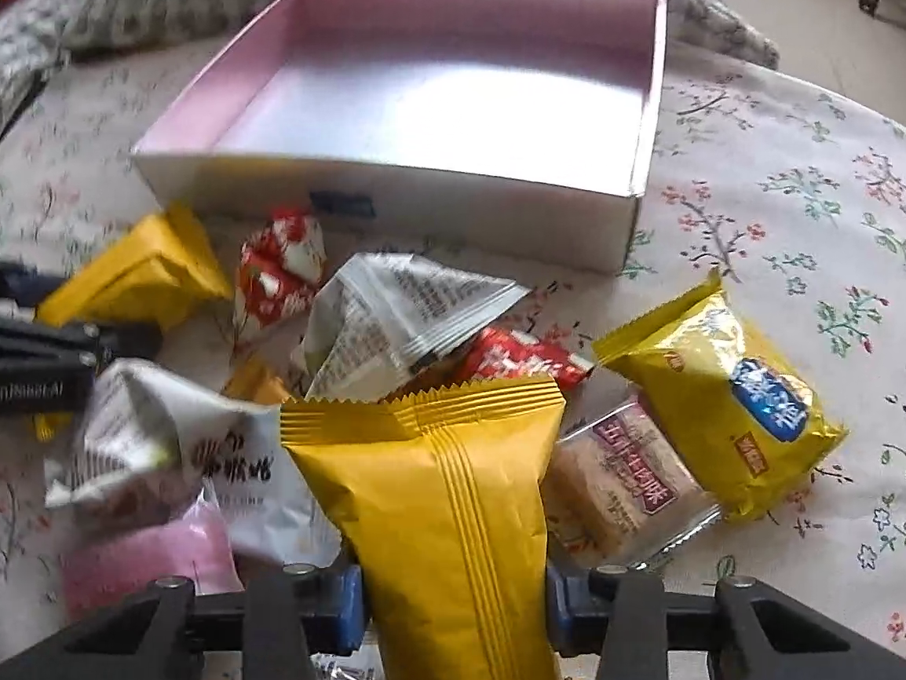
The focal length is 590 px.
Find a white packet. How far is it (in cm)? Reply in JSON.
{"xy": [387, 313], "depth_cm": 17.6}
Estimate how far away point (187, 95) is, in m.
0.270
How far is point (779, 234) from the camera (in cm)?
24.2
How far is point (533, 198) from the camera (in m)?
0.209
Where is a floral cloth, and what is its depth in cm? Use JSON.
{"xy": [867, 250], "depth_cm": 23.6}
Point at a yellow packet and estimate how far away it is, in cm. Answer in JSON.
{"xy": [732, 405], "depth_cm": 18.0}
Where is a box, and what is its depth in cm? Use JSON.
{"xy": [487, 111], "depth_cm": 28.9}
